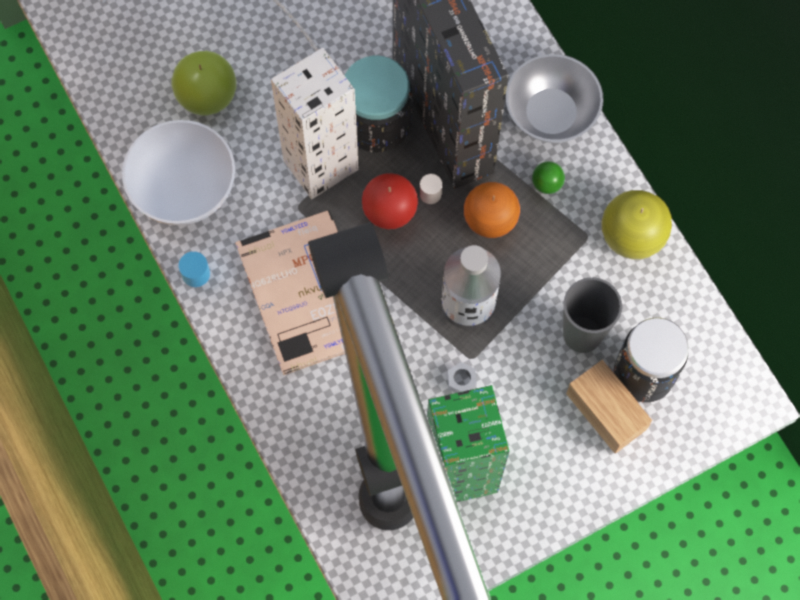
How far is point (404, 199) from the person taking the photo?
190.3 centimetres

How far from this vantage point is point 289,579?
8.558 feet

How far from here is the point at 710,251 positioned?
8.466 ft

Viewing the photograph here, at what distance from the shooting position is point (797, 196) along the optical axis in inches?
85.99

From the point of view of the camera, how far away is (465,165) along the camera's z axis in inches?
75.35

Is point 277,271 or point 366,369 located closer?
point 366,369

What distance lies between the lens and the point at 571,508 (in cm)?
183.9

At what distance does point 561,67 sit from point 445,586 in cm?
83.5

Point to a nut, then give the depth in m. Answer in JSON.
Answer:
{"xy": [458, 370], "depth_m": 1.880}

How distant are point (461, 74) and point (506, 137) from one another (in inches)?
10.77

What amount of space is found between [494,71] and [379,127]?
0.734 feet

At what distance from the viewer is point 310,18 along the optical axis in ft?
6.71

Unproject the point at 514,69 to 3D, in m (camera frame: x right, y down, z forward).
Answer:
(0.143, -0.289, 2.024)

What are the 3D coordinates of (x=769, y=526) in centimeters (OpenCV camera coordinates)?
(60.4, 37.0, 264.1)

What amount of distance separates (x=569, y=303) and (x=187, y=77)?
533mm

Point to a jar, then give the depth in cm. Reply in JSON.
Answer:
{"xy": [380, 102], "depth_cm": 189.3}

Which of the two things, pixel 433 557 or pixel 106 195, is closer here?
pixel 433 557

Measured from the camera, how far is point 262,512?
104.12 inches

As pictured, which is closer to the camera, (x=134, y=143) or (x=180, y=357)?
(x=134, y=143)
